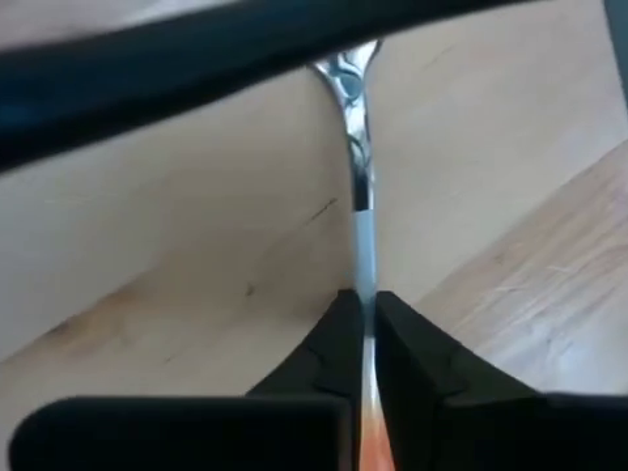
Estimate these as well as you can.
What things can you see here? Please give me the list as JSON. ["slim utensil with a shiny metal neck and a pale-to-orange handle", "black gripper jaws", "blurry dark bar", "light wooden surface"]
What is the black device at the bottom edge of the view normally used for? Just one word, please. Gripping
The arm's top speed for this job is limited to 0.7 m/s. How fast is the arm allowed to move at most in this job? The arm may move at up to 0.7 m/s.
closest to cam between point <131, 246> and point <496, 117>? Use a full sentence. Between point <131, 246> and point <496, 117>, the lens is nearest to point <131, 246>.
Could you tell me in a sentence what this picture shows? A black gripper is positioned around the pale and orange handle of a slim, shiny metal utensil lying on a light wooden surface, with a dark bar crossing the top of the view.
